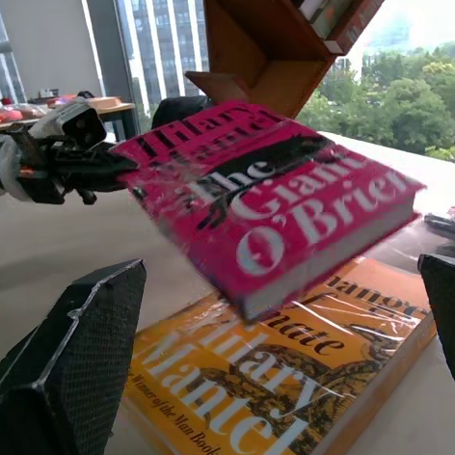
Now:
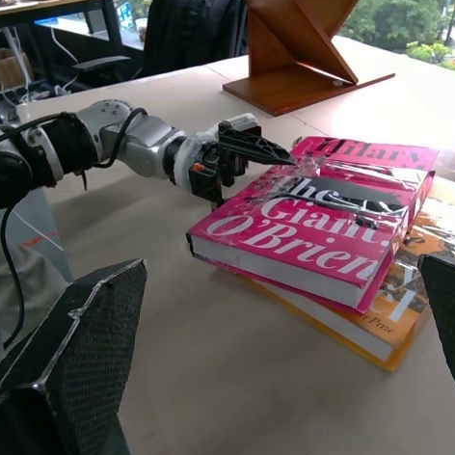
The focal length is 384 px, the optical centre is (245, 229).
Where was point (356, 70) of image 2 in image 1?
hidden
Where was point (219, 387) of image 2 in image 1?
out of view
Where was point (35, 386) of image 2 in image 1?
on the gripper
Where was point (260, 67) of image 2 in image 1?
hidden
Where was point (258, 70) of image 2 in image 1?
hidden
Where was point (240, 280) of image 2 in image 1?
hidden
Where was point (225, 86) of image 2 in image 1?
hidden
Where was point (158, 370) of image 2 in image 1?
out of view
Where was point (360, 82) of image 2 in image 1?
hidden
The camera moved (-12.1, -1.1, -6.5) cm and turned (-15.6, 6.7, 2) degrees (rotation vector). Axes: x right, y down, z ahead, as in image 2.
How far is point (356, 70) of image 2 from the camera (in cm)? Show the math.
Same point in image 1: hidden, so can't triangulate
Depth ≈ 66.8 cm
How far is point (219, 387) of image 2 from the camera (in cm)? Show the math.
Same point in image 1: out of view, so can't triangulate
Depth ≈ 25.9 cm
